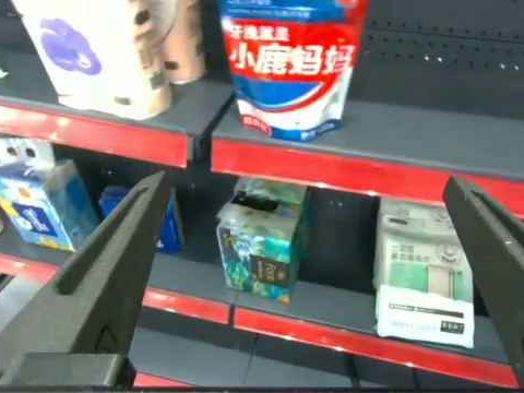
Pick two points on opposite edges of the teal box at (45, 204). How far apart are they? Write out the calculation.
Actual size ~ 16.0 cm
Opposite edges: (11, 221), (84, 185)
Apparent size = sqrt((84 - 11)**2 + (221 - 185)**2) = 81 px
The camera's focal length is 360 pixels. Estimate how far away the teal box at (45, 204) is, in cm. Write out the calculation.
Distance from the camera = focal length * actual size / apparent size = 360 * 16.0 / 81 = 71.1 cm
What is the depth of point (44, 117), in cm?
46.9
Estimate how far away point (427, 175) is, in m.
0.41
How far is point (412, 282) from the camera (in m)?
0.67
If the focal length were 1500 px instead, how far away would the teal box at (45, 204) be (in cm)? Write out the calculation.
Distance from the camera = focal length * actual size / apparent size = 1500 * 16.0 / 81 = 296.3 cm
